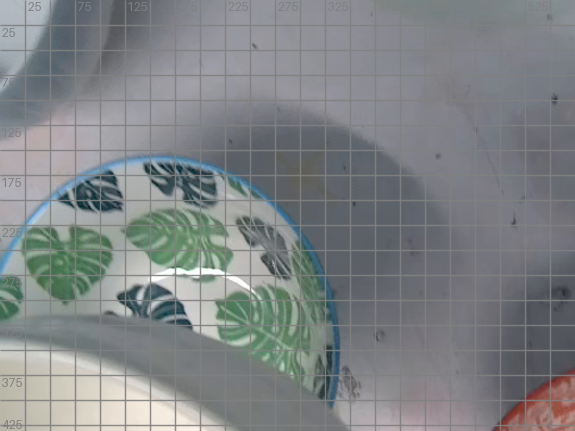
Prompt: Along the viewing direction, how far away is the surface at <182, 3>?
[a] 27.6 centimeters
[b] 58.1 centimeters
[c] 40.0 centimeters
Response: [a]

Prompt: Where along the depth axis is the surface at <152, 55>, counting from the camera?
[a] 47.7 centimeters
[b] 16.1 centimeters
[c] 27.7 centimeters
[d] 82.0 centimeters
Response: [c]

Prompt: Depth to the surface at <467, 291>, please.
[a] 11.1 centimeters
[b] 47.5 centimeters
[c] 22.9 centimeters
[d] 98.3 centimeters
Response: [c]

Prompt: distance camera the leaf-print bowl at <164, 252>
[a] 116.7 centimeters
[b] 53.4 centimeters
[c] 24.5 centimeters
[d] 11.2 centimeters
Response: [c]

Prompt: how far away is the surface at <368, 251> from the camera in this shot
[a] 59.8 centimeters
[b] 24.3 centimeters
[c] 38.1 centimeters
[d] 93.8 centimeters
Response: [b]

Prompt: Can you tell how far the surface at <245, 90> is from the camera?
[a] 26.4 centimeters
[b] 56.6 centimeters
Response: [a]

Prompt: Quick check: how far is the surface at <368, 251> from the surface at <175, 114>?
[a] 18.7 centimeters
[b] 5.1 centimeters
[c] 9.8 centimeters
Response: [c]

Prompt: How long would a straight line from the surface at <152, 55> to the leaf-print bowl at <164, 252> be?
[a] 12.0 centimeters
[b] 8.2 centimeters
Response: [b]

